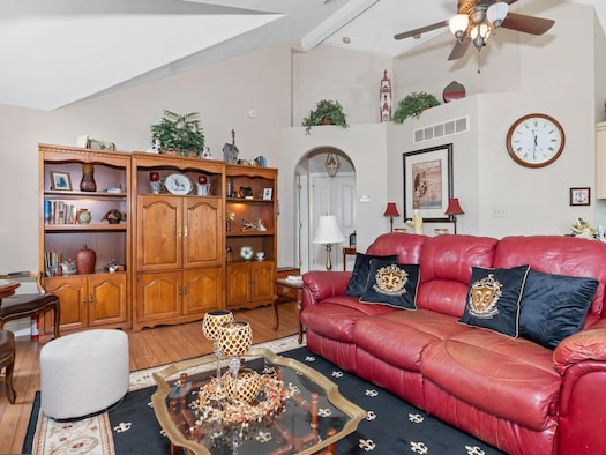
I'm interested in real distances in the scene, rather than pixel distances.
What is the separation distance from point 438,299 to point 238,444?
1.88 metres

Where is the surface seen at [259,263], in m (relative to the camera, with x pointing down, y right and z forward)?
(0.51, -0.60, 4.88)

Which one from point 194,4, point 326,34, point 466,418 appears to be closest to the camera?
point 466,418

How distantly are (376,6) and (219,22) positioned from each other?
7.45 feet

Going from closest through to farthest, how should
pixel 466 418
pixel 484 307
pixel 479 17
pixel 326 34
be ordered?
pixel 466 418 < pixel 484 307 < pixel 479 17 < pixel 326 34

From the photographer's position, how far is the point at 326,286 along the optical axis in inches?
123

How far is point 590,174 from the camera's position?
148 inches

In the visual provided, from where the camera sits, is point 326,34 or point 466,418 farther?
point 326,34

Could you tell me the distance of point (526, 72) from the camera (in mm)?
4064

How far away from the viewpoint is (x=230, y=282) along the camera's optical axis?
15.1ft

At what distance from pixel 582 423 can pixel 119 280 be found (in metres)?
4.04

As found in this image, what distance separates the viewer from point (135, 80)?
413 centimetres

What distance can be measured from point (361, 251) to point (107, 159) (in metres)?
3.51

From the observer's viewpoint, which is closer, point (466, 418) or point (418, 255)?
point (466, 418)

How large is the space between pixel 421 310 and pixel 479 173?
228 centimetres

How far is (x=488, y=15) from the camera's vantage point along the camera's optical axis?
8.87 ft

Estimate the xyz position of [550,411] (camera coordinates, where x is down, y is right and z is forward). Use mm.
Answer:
(826, 1109, 1472)

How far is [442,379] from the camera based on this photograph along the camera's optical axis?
1819 mm

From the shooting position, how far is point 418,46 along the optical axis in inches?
212

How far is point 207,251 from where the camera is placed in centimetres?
436

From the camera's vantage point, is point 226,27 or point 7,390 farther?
point 226,27

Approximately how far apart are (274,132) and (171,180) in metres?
1.88

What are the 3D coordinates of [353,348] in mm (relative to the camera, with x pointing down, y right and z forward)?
(909, 386, 2561)
